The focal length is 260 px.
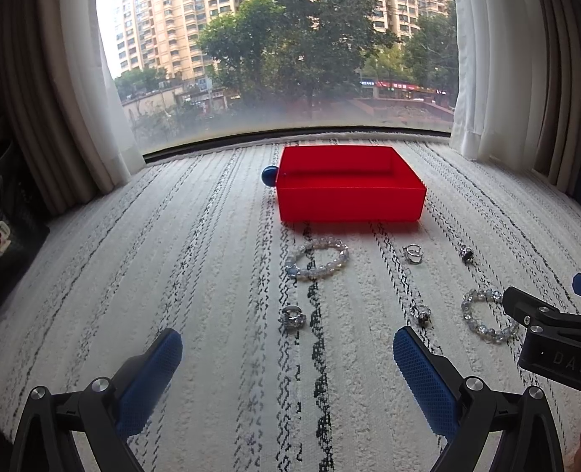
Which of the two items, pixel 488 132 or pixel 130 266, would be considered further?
pixel 488 132

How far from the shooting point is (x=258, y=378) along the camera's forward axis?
0.186 meters

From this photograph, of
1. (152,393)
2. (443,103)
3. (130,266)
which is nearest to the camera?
(152,393)

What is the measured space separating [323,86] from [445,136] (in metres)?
0.388

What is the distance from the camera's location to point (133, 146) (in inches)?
24.34

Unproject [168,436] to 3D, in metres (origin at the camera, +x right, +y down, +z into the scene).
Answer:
(-0.096, 0.155, 0.140)

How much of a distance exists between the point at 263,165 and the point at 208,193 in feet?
0.473

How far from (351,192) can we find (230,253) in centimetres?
16.9

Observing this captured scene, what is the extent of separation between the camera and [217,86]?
60.3 cm

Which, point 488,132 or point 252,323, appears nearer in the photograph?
point 252,323

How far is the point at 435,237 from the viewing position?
0.309 m

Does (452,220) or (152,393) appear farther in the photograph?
(452,220)

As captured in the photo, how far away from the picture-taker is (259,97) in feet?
2.058

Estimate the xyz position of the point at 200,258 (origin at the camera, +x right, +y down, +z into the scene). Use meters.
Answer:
(-0.114, 0.027, 0.313)

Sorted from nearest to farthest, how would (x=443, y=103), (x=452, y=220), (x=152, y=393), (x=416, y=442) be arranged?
(x=152, y=393)
(x=416, y=442)
(x=452, y=220)
(x=443, y=103)

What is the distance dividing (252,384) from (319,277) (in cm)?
13.1

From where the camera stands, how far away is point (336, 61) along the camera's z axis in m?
0.568

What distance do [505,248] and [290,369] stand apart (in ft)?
1.098

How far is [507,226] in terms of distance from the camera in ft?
1.044

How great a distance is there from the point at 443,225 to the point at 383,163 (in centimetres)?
18.2

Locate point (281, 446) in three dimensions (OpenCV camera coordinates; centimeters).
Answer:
(-0.6, 14.8, 13.8)

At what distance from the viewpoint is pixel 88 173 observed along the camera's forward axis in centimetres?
52.3

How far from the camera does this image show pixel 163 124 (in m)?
0.651
